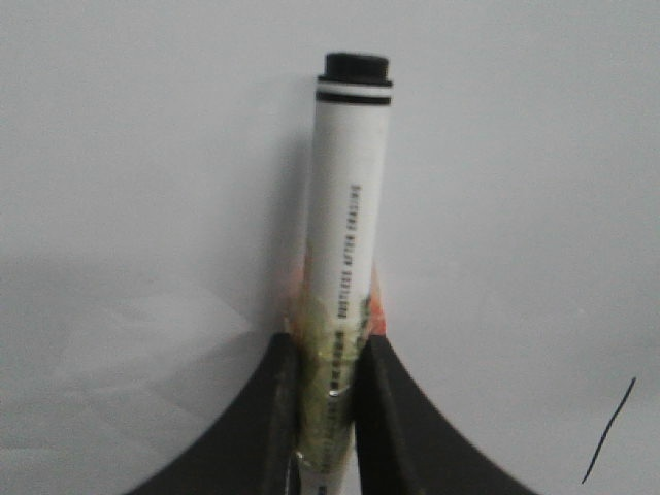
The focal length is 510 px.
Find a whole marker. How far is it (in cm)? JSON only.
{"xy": [354, 90], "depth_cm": 8.8}
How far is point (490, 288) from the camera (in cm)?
14.9
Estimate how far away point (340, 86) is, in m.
0.088
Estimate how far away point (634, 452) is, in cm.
21.0
